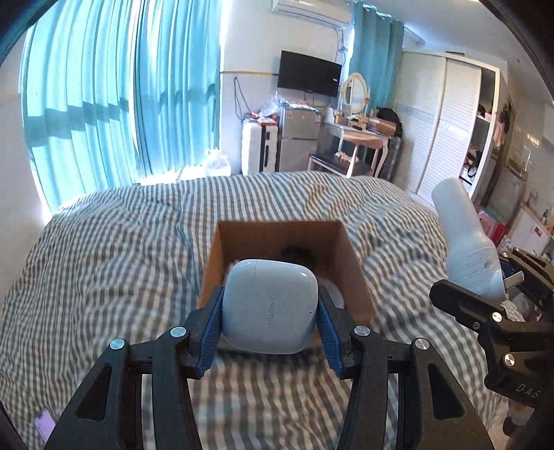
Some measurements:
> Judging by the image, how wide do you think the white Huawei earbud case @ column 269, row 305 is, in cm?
4.5 centimetres
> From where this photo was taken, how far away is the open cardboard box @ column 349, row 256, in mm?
324 millimetres
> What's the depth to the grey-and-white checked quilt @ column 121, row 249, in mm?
357 millimetres
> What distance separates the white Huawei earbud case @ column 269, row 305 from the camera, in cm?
9.6 centimetres
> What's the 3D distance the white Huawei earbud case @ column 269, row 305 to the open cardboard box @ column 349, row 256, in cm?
26.3 centimetres
